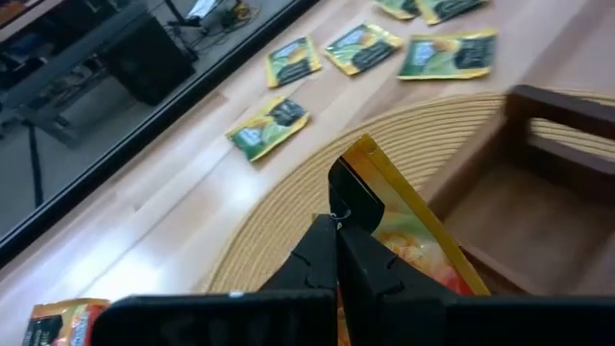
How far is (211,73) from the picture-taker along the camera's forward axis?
41.0 cm

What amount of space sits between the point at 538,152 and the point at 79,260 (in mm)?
395

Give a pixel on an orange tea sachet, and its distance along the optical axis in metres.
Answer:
(415, 239), 0.103 metres

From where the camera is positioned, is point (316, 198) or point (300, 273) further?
point (316, 198)

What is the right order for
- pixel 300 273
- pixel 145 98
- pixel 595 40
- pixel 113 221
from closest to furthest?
pixel 300 273, pixel 595 40, pixel 113 221, pixel 145 98

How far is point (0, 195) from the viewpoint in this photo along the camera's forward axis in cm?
258.4

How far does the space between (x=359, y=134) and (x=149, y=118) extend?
0.283m

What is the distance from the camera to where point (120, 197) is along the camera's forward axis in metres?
0.347

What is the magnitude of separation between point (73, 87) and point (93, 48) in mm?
609

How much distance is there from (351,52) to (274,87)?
3.76 inches

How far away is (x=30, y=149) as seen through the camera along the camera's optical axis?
2.956m

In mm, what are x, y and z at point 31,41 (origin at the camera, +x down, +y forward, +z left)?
(-987, 2270, 2053)

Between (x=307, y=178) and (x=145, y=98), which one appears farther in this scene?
(x=145, y=98)

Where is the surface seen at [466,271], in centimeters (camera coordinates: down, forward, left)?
(3.3, 10.6, -5.4)

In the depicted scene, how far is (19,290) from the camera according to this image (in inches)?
12.42

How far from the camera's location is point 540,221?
16.6cm

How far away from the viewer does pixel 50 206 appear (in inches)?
14.09

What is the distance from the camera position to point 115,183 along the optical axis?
1.214 feet
